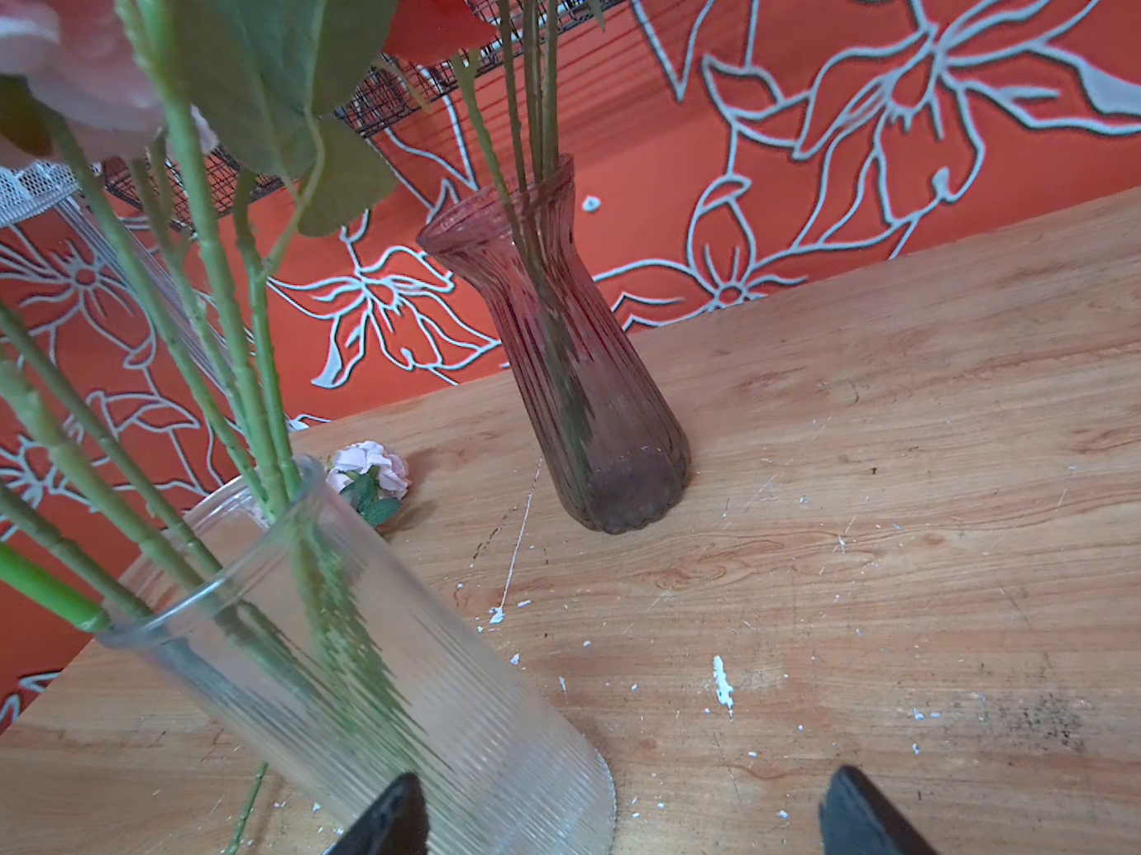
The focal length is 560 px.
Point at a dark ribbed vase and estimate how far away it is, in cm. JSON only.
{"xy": [611, 439], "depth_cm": 36.8}
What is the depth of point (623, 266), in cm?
62.3
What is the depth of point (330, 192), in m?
0.17
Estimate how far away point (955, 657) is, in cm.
25.5
